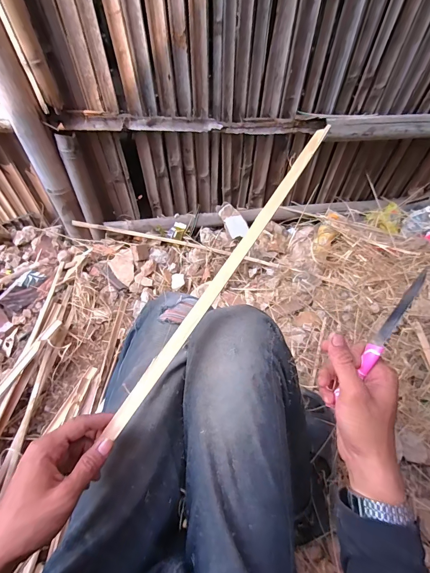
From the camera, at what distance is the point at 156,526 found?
39.0 cm

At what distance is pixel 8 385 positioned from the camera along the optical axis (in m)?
0.768

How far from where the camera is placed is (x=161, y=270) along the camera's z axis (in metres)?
0.940

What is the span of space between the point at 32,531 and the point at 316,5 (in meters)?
0.960

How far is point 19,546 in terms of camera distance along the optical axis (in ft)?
0.905

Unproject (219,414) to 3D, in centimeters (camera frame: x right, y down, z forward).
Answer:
(0.5, 14.4, 35.9)

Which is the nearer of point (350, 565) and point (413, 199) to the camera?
point (350, 565)

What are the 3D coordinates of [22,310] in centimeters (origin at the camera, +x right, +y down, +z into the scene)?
(-55.2, 6.8, 91.2)

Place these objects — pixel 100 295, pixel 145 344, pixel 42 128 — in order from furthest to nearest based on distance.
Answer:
pixel 100 295 → pixel 42 128 → pixel 145 344

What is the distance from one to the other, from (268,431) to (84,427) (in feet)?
0.674

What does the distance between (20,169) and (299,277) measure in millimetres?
851

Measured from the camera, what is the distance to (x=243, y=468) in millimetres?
343

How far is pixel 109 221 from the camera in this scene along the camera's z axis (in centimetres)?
98.2

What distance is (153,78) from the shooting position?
2.388ft

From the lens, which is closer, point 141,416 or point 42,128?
point 141,416

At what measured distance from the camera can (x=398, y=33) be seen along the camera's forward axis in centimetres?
72.7

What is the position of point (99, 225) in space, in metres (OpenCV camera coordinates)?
(-0.338, -0.178, 0.927)

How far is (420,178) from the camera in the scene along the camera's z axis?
43.77 inches

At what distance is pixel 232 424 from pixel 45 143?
77.9cm

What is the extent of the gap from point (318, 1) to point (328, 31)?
0.215 feet

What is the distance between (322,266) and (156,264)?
1.683 feet

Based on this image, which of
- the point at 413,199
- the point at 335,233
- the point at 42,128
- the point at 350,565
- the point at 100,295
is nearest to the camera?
the point at 350,565

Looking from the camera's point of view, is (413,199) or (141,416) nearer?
(141,416)
